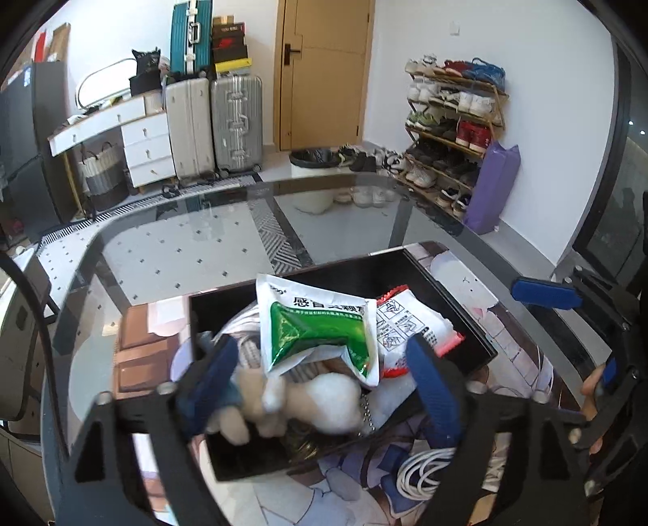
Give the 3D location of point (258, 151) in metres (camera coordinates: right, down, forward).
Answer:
(-0.466, -0.868, 1.639)

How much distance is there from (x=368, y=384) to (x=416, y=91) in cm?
171.8

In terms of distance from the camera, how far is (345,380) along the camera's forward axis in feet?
0.411

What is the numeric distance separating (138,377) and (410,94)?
5.957ft

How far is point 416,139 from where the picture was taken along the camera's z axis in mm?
1575

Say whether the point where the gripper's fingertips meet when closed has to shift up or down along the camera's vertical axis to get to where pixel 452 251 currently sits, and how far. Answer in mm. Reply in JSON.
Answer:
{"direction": "up", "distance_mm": 61}

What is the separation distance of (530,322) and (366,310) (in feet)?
0.837

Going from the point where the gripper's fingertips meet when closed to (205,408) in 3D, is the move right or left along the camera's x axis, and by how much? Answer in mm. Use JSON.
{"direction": "left", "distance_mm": 40}

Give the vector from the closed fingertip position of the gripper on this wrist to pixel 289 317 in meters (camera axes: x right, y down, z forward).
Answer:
(-0.016, -0.011, -0.006)

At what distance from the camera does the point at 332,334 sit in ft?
0.409

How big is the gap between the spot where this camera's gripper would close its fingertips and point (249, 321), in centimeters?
4.1

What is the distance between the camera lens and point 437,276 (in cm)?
28.5

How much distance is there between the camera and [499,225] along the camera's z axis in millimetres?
1228

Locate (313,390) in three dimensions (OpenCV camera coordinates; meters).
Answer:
(-0.004, 0.062, 0.116)

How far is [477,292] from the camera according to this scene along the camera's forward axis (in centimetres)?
26.5

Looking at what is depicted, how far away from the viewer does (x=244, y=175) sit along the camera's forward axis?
174.8 centimetres

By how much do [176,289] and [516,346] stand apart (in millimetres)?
414

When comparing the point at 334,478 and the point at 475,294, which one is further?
the point at 475,294

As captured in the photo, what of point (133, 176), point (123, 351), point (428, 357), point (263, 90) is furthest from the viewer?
point (263, 90)

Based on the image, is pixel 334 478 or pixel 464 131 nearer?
pixel 334 478

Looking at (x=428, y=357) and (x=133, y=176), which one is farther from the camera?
(x=133, y=176)

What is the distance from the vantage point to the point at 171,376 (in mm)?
166

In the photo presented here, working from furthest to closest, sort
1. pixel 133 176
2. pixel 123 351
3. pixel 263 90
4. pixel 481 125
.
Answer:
pixel 263 90 → pixel 133 176 → pixel 481 125 → pixel 123 351

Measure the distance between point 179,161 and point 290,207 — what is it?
148.2 centimetres

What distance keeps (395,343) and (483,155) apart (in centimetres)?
136.4

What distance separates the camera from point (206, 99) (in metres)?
1.207

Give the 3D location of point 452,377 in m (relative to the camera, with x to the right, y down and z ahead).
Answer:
(0.045, 0.037, 0.072)
